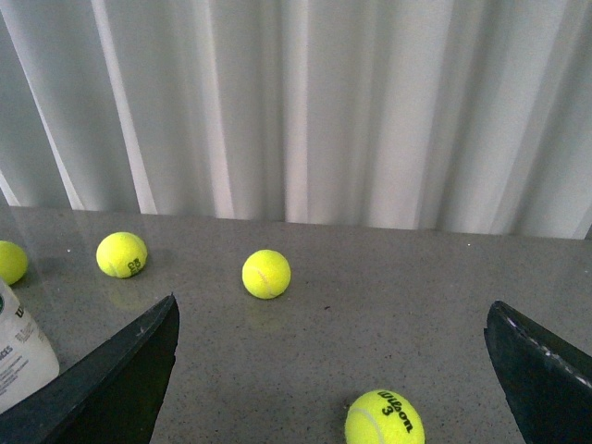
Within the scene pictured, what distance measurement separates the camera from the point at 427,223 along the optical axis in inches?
28.86

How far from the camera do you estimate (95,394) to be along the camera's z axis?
0.066m

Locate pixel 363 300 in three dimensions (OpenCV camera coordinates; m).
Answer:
(0.095, 0.105, 0.524)

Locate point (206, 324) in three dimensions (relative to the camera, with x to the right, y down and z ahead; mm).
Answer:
(-117, 128, 481)

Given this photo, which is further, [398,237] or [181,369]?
[398,237]

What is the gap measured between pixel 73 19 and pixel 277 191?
1.419 feet

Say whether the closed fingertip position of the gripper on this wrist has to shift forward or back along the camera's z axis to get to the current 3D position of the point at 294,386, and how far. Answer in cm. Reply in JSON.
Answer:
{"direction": "forward", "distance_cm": 30.0}

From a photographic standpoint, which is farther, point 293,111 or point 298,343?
point 293,111

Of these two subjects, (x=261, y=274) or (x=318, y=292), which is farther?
(x=318, y=292)

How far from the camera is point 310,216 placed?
710mm

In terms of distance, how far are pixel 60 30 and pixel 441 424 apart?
0.760 metres

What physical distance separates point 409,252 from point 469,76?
301 mm

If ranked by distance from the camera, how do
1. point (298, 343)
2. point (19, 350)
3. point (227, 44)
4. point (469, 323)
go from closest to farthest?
point (19, 350) < point (298, 343) < point (469, 323) < point (227, 44)

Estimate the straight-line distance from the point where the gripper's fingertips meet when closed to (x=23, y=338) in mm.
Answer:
361

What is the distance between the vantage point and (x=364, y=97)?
61.3 centimetres

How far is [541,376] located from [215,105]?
60.5 cm

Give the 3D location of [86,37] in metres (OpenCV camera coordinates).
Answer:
(-0.337, -0.304, 0.585)

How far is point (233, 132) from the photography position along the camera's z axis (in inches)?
25.02

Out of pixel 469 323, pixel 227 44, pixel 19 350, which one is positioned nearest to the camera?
pixel 19 350

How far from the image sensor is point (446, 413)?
372 mm

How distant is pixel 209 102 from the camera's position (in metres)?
0.609

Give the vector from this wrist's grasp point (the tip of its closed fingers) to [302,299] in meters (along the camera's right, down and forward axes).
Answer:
(0.001, 0.081, 0.424)

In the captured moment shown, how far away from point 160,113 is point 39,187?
337 millimetres

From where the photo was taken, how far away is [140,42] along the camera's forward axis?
0.567 m

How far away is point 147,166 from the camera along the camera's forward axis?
0.673 meters

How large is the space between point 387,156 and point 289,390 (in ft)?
1.389

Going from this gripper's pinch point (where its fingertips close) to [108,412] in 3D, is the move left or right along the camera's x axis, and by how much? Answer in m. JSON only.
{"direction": "left", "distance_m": 0.044}
